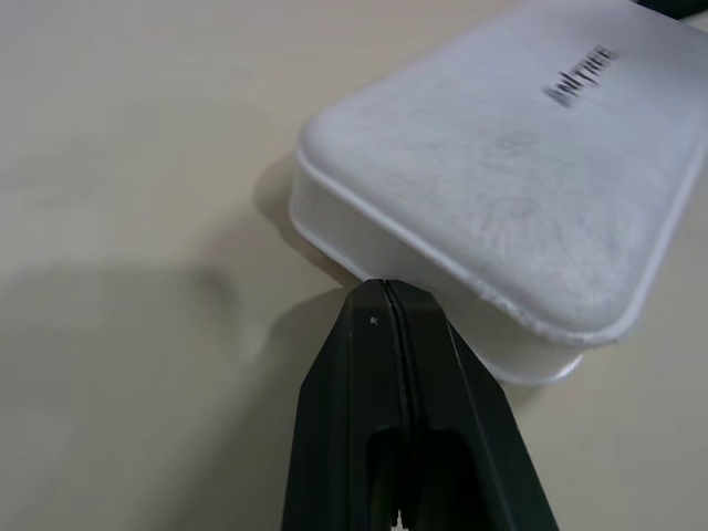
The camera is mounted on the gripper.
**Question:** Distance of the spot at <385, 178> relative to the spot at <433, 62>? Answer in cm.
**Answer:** Looks like 5.6 centimetres.

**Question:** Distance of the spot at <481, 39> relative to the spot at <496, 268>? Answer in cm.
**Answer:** Looks like 9.3 centimetres.

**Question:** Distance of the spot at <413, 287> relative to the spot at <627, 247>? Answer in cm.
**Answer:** Looks like 4.6 centimetres.

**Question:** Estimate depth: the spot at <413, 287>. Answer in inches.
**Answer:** That's 3.6 inches.

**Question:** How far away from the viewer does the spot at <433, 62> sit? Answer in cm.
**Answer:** Maybe 12.4 centimetres.

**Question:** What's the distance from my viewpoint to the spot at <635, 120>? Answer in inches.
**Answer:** 4.9 inches from the camera.

